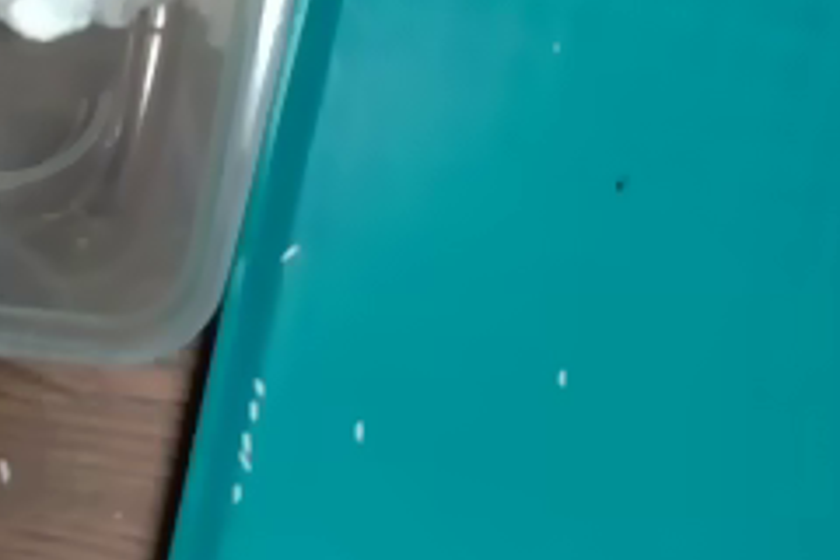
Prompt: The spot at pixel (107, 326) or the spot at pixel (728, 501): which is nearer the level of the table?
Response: spot at pixel (728, 501)

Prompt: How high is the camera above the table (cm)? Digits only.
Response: 31.2

